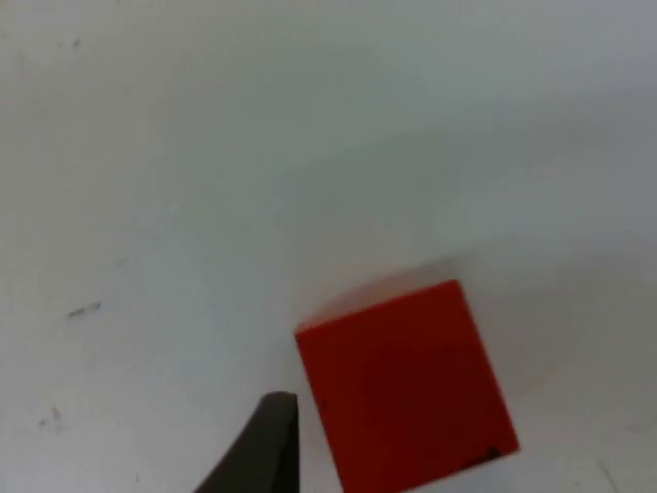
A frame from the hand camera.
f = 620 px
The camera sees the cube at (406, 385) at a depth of 173 mm.
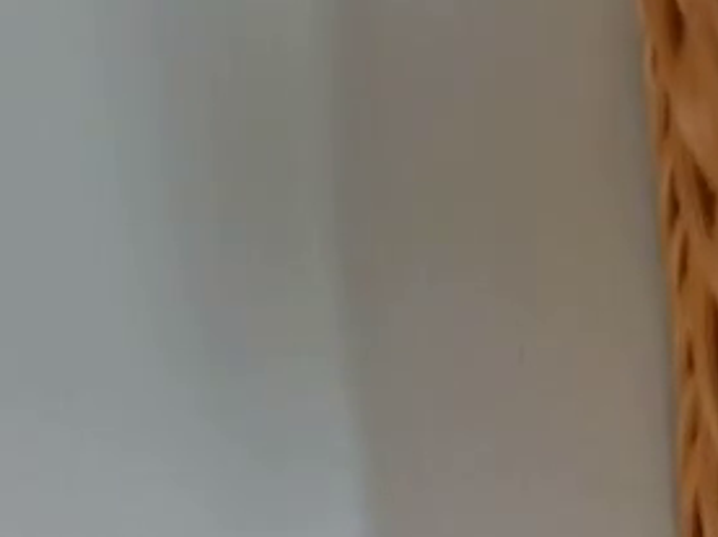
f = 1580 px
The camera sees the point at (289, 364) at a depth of 218 mm.
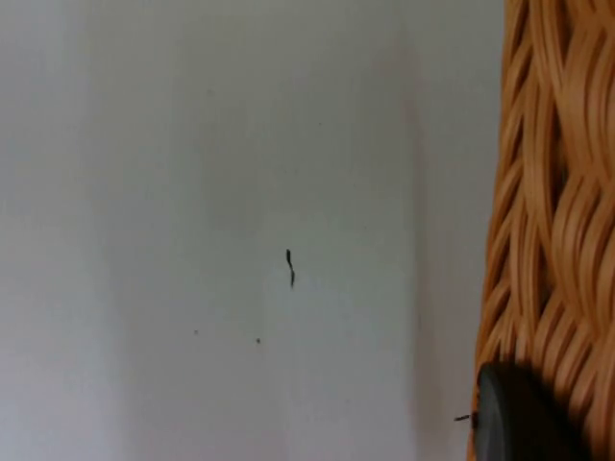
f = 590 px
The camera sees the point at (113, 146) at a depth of 179 mm.
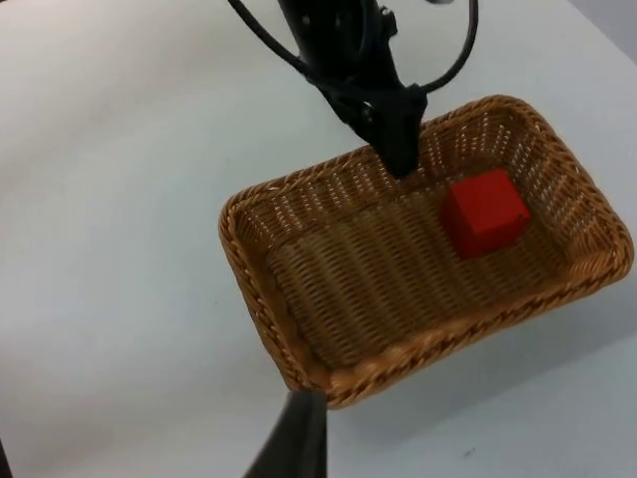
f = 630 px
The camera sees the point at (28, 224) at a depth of 578 mm.
